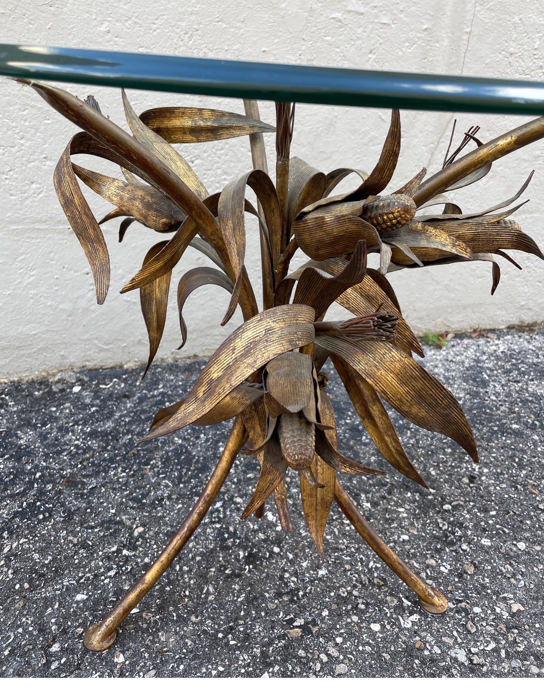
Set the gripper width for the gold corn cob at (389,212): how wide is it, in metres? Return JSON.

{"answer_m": 0.033}

